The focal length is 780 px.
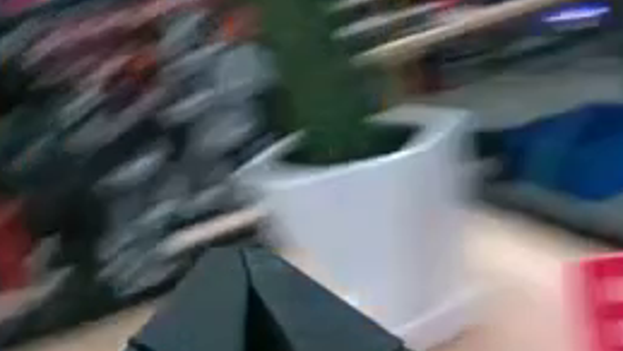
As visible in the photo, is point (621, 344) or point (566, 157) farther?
point (566, 157)

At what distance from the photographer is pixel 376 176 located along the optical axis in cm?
48.8

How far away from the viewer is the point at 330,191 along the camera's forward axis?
1.614ft

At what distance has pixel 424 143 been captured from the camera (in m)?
0.505

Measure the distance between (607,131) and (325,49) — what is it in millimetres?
2767

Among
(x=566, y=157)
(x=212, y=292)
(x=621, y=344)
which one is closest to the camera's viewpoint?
(x=212, y=292)

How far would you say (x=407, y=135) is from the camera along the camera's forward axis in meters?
0.563

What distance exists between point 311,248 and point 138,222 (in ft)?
0.996

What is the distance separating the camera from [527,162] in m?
3.060

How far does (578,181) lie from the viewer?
2.842 m

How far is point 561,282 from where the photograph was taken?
1.907 feet

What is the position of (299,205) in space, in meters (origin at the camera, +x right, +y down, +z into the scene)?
(-0.010, 0.019, 0.502)

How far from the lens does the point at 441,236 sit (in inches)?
20.65

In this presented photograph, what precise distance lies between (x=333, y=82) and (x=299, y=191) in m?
0.073

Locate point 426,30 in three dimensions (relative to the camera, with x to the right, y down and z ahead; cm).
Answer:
(36.0, -47.4, 263.1)

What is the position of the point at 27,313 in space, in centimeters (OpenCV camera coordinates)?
(-27.0, 13.3, 71.6)

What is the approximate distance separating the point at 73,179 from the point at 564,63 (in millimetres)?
3623

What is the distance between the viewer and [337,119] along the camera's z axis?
515 mm

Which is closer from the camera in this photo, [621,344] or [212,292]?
[212,292]

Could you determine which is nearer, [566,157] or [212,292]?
[212,292]

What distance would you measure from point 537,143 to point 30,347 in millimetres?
2618

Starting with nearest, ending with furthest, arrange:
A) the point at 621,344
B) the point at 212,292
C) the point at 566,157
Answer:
the point at 212,292 → the point at 621,344 → the point at 566,157

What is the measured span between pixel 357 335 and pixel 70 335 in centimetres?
67.1
